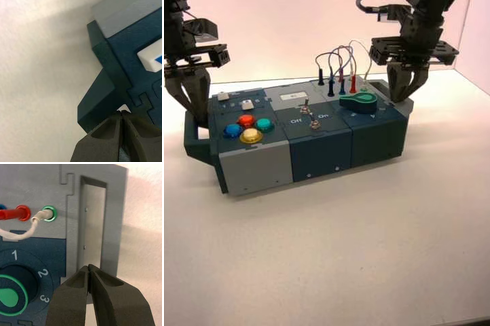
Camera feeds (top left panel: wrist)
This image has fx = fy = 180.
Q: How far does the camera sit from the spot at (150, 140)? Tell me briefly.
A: Looking through the camera, the spot at (150, 140) is about 8.0 cm away.
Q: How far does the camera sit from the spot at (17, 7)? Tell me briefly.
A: Looking through the camera, the spot at (17, 7) is about 17.0 cm away.
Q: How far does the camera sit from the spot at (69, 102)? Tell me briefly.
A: Looking through the camera, the spot at (69, 102) is about 22.0 cm away.
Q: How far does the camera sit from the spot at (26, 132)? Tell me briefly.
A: Looking through the camera, the spot at (26, 132) is about 24.2 cm away.
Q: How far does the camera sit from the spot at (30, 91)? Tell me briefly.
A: Looking through the camera, the spot at (30, 91) is about 21.3 cm away.
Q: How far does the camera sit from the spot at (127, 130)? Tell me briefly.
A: Looking through the camera, the spot at (127, 130) is about 10.8 cm away.
